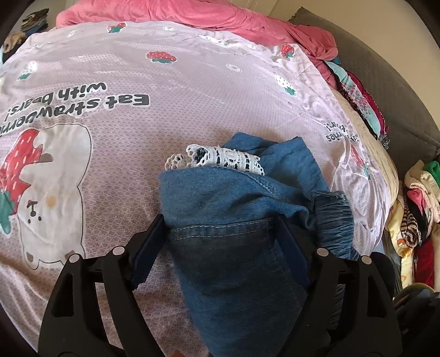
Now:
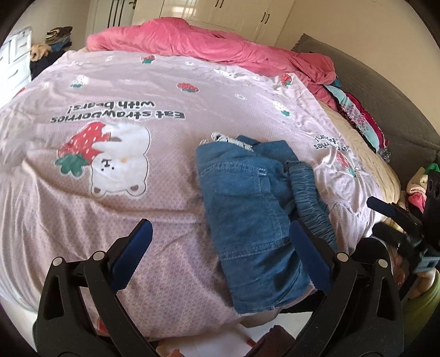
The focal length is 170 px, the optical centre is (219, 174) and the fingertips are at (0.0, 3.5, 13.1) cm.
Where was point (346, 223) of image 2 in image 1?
[362, 247]
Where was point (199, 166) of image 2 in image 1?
[167, 217]
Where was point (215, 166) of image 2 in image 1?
[196, 229]
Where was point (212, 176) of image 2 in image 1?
[191, 252]
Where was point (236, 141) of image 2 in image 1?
[235, 153]
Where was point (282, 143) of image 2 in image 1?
[298, 144]
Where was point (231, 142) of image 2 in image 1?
[225, 161]
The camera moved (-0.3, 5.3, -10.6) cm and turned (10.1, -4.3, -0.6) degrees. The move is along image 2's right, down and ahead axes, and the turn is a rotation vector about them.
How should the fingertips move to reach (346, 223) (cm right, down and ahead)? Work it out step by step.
In image 1: (362, 247)
Lens distortion: too large to triangulate
Estimated depth ≈ 24.1 cm
Right of the camera ≈ 23.5 cm
Down from the camera ≈ 9.1 cm
Offset = (right, down, depth) − fingertips = (23.5, 9.1, 24.1) − (0.0, 3.5, 13.1) = (23.5, 5.6, 11.0) cm
Would closing now pinch that exact spot? no
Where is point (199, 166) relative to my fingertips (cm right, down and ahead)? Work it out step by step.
In image 1: (167, 217)
Lens distortion: small
Corrected for the turn = (167, 217) rotated by (-10.1, 4.3, 0.6) degrees = (177, 249)
Parallax in y = 249 − 166 = 83 px
Pixels from centre = 249 − 174 = 75 px
Depth = (focal length × move down − pixels from centre × move ahead) ÷ parallax = (170 × 5.3 − 75 × (-10.6)) ÷ 83 = (901 − (-795)) ÷ 83 = 1696 ÷ 83 = 20.4 cm
Right of the camera ≈ -2.5 cm
Down from the camera ≈ -1.1 cm
Offset = (right, down, depth) − fingertips = (-2.5, -1.1, 20.4) − (0.0, 3.5, 13.1) = (-2.5, -4.6, 7.3) cm
Would closing now pinch that exact spot? no
